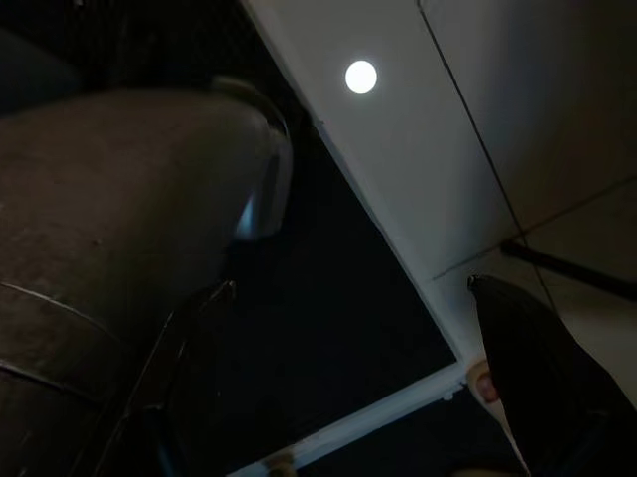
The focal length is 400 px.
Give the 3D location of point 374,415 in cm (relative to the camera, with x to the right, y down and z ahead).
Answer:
(12.1, 37.6, 84.2)

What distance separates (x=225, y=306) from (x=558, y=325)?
0.072 m

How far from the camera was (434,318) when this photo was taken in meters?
0.736

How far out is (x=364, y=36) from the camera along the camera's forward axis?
1.826ft

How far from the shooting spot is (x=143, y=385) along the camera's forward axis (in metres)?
0.068

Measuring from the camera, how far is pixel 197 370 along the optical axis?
0.257ft

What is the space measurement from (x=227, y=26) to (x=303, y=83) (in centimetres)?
12.4

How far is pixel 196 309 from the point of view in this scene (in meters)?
0.088

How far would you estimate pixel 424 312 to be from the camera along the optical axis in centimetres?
73.8

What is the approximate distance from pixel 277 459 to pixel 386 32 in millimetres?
847

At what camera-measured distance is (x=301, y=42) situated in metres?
0.551

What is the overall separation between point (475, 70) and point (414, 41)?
99 millimetres

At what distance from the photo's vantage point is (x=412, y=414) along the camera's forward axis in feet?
2.769

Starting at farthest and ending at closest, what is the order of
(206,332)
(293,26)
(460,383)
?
(460,383), (293,26), (206,332)

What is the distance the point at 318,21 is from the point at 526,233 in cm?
46.2

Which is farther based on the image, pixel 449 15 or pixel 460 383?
pixel 460 383

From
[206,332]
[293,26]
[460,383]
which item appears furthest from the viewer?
[460,383]

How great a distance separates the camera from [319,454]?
879mm

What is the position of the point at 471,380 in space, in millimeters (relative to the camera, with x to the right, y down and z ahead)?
(292, 272, 761)

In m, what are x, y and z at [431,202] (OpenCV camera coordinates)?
(0.181, -0.053, 0.637)

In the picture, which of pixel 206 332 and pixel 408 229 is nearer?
pixel 206 332

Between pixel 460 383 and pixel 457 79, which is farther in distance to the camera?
pixel 460 383

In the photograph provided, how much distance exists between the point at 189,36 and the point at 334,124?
228mm
